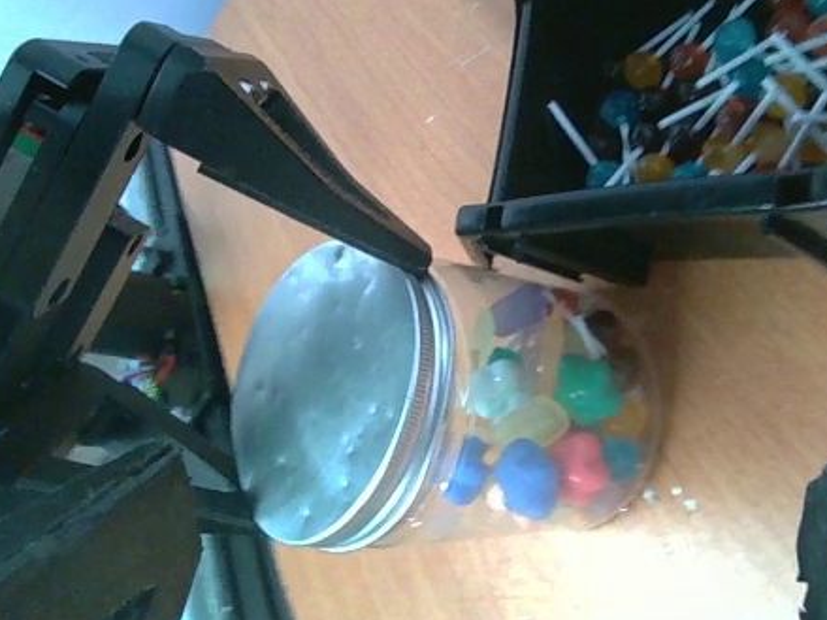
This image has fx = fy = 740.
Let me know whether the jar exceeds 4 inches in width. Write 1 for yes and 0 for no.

0

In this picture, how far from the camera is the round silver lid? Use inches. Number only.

7.6

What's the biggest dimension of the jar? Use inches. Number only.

5.2

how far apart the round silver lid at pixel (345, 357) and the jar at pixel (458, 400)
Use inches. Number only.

1.3

